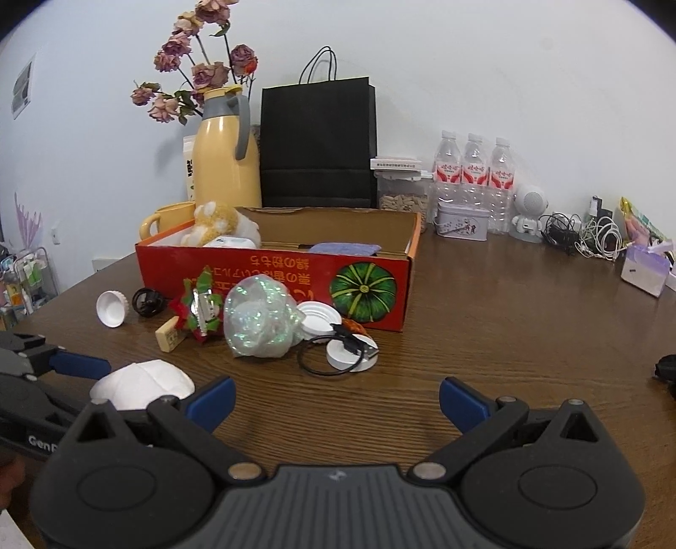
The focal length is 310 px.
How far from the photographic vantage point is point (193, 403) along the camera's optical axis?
0.10 metres

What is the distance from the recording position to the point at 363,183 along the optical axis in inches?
24.08

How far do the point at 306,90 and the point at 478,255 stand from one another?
49.0 centimetres

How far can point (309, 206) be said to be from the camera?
66.2 centimetres

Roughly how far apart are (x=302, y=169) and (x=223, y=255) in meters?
0.42

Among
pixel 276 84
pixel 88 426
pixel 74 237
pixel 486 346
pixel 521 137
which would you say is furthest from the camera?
pixel 74 237

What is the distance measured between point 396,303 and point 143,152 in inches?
40.31

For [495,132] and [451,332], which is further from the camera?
[495,132]

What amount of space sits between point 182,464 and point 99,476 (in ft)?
0.06

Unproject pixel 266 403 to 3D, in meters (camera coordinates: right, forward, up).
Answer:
(-0.050, 0.206, -0.068)

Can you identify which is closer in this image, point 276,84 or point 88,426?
point 88,426

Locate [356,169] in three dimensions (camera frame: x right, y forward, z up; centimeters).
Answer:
(3.6, 60.3, 27.7)

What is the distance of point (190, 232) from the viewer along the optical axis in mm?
422

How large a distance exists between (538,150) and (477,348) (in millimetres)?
618

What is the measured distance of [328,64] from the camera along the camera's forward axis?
600 mm

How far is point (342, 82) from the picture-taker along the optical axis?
528 millimetres

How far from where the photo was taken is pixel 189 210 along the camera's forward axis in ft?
1.90

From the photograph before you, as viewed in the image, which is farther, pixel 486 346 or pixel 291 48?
pixel 291 48

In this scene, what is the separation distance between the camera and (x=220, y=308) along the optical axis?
0.28 m

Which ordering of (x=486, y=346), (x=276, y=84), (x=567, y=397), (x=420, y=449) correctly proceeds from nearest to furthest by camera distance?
1. (x=420, y=449)
2. (x=567, y=397)
3. (x=486, y=346)
4. (x=276, y=84)

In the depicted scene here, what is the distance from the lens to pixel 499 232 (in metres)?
0.64

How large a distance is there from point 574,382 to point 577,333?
9.6 cm

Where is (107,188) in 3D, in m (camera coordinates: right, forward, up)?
(-0.895, 0.909, 0.450)
